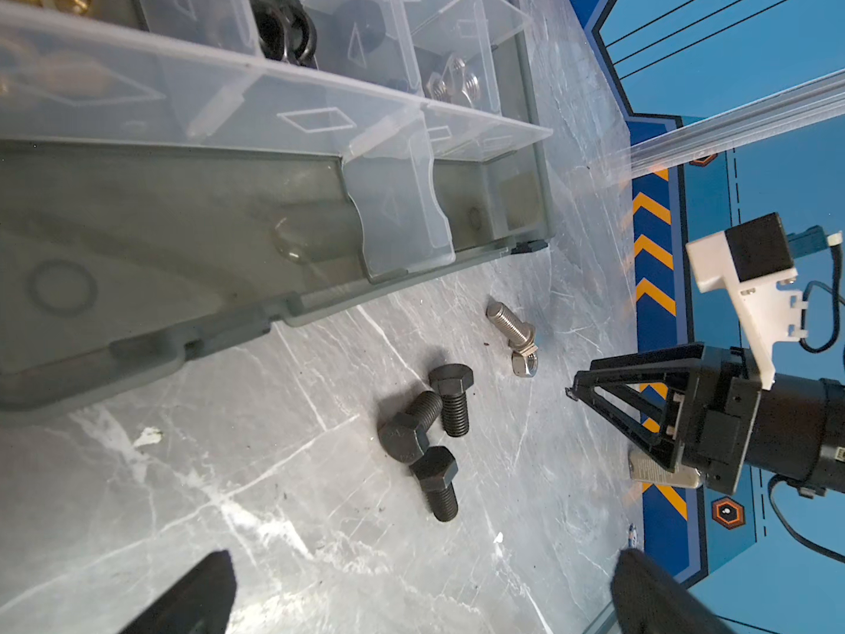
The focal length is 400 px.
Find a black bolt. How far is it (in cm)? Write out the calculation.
Location: (453, 377)
Endpoints: (451, 364), (451, 436)
Apparent span = 436 - 364 = 72 px
Physical span ≈ 4.3 cm
Depth = focal length * physical span / apparent span = 400 * 4.3 / 72 = 23.9 cm
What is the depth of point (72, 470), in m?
0.12
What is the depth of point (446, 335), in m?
0.27
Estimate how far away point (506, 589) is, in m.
0.31
